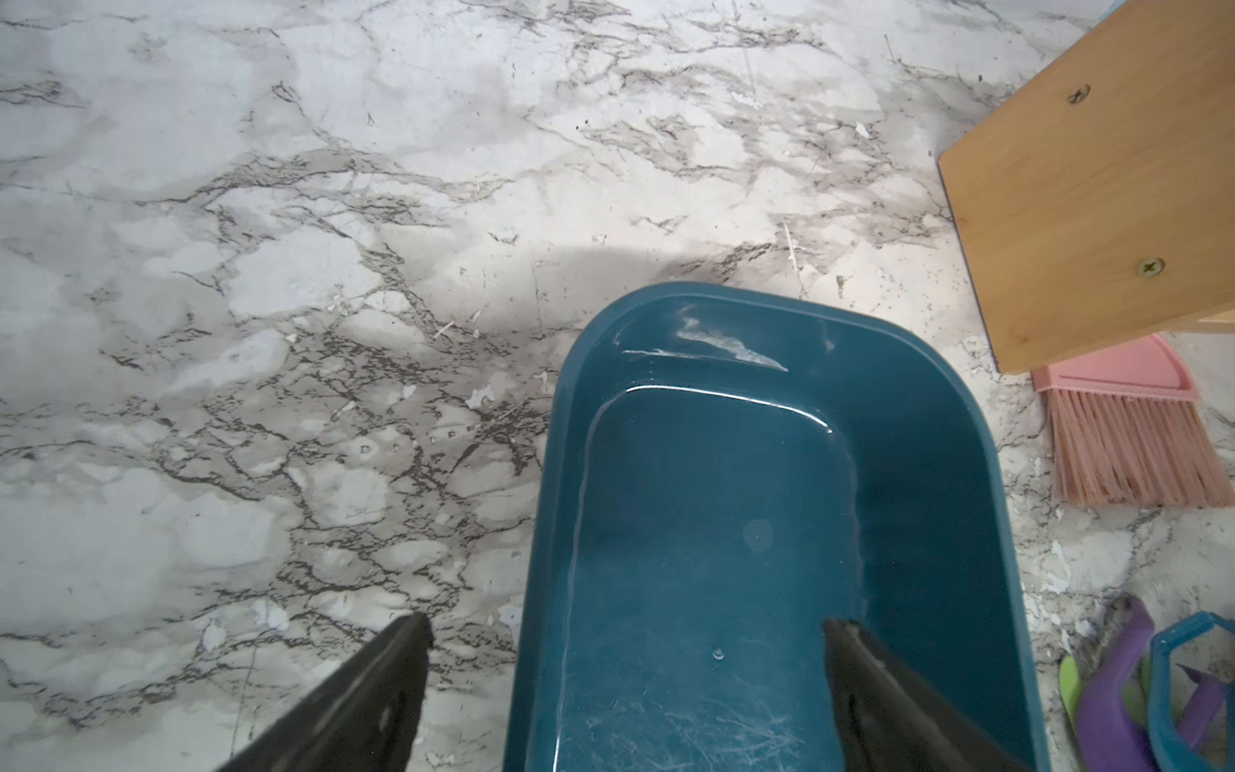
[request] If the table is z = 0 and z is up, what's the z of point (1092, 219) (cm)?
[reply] 6.0
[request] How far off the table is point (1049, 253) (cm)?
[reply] 4.0
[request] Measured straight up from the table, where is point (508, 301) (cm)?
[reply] 0.0
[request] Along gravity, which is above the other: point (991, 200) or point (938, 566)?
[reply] point (938, 566)
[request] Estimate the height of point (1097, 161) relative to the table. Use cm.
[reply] 6.9
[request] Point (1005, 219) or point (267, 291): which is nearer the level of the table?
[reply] point (267, 291)
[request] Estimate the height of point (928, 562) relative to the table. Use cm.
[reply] 4.3
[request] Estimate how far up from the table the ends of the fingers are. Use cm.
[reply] 9.2
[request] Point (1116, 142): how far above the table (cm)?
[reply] 7.7
